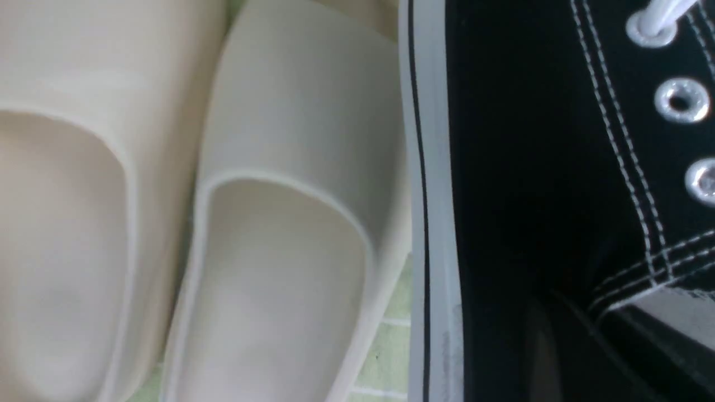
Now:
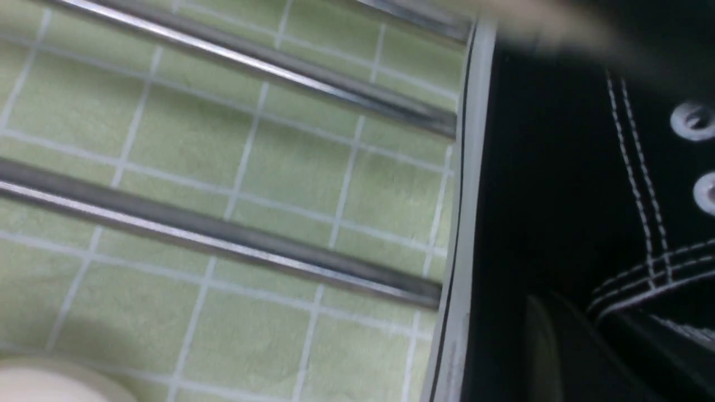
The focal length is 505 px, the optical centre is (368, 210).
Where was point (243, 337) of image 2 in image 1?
out of view
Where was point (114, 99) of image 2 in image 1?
out of view
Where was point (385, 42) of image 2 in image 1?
out of view
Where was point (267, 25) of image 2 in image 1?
out of view
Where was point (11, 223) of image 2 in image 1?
out of view
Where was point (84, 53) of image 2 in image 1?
out of view
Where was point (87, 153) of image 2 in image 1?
out of view
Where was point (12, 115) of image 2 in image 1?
out of view
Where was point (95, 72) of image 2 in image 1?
out of view
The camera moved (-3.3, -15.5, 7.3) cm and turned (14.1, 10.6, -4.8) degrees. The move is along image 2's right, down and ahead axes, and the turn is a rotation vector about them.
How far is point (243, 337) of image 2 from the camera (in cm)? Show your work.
Match in image 1: out of view, so can't triangulate
Depth by eye: about 22.9 cm
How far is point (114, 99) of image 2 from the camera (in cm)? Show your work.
Match in image 1: out of view, so can't triangulate
Depth by eye: about 23.9 cm
